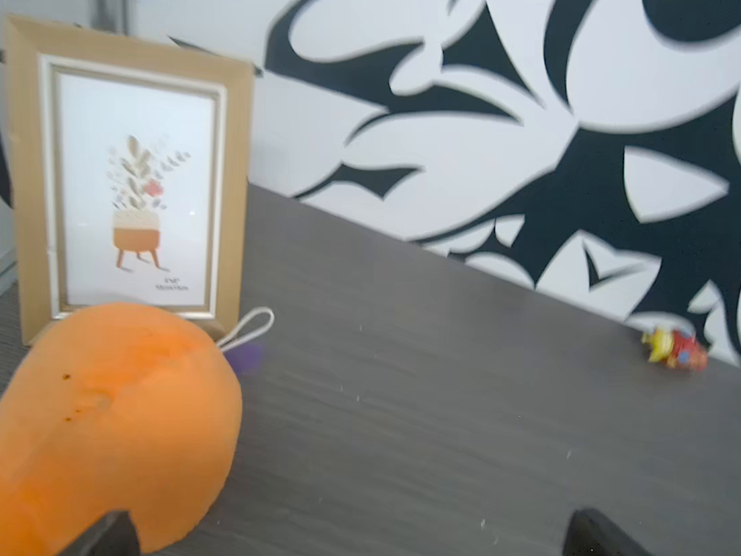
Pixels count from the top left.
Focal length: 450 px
> how far the orange plush toy seen at (104,427) from gripper fingers
Report lengths in inches. Roughly is fine.
6 inches.
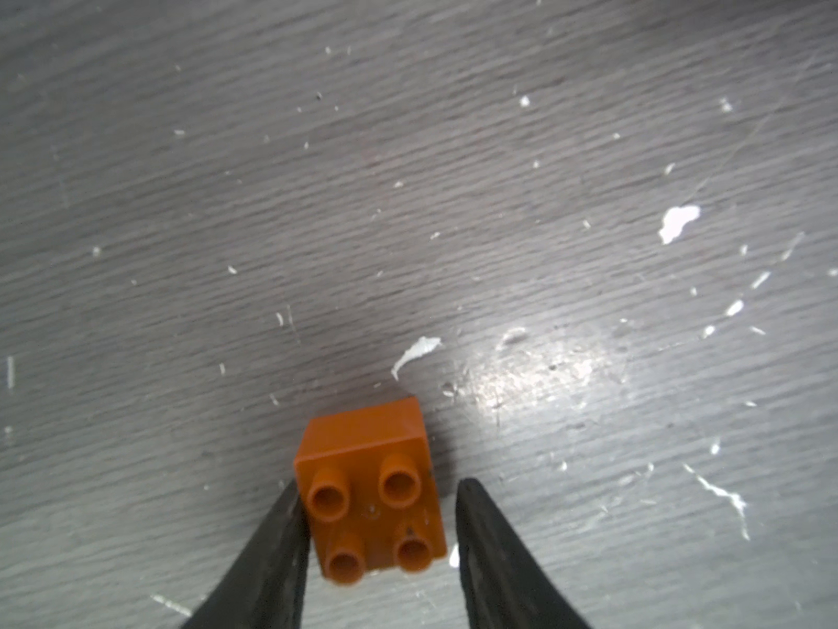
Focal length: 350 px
> how far the orange brick seen at (363,429) from gripper fingers
Report lengths in inches. Roughly is fine.
1 inch.
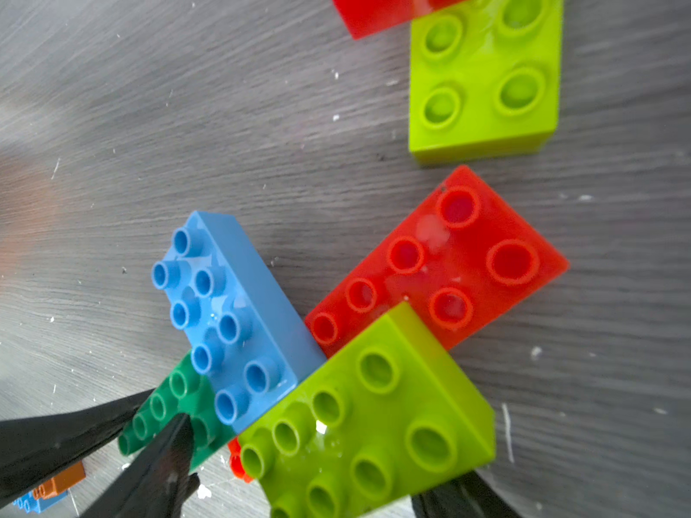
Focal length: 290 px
> how far the loose lime brick seen at (482,85) from gripper fingers
Report lengths in inches. Roughly is fine.
4 inches.
